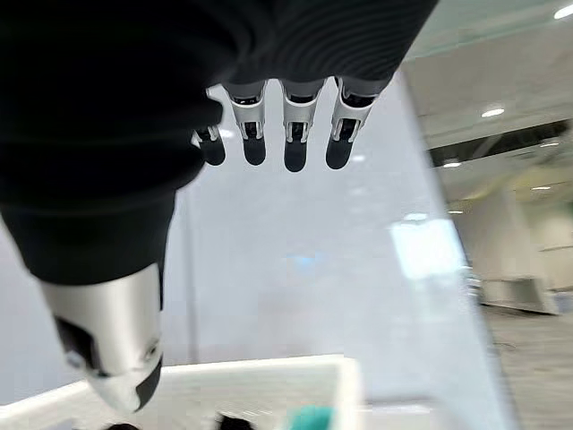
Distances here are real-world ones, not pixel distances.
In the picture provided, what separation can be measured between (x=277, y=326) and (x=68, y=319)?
648 mm

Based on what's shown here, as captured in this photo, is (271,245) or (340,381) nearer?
(340,381)

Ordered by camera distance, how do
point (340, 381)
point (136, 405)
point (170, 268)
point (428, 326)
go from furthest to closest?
1. point (170, 268)
2. point (428, 326)
3. point (340, 381)
4. point (136, 405)

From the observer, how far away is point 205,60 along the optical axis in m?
0.055

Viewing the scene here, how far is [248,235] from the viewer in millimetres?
760

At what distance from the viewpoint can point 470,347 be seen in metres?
0.588

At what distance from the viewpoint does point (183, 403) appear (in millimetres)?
224

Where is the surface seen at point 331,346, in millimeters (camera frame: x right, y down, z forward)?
(134, 270, 645)

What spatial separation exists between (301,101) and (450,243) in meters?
0.660

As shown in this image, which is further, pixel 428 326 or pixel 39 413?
pixel 428 326

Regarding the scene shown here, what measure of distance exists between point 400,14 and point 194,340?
2.506 ft

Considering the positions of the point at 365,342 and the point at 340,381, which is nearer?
the point at 340,381

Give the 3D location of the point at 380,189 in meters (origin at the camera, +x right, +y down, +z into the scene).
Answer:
(0.274, -0.100, 0.719)

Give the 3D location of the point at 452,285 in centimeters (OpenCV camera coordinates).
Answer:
(40.1, 12.7, 62.9)

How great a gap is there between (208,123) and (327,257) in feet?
2.175

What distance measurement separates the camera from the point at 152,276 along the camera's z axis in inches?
2.88

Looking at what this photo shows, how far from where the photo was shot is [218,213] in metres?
0.794

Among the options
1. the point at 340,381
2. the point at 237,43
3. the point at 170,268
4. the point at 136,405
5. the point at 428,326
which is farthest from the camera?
the point at 170,268

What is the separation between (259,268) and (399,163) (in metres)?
0.454

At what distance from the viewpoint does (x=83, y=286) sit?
63 millimetres

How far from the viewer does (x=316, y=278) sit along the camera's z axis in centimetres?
69.4

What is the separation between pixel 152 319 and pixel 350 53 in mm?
91

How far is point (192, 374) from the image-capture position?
0.226 metres
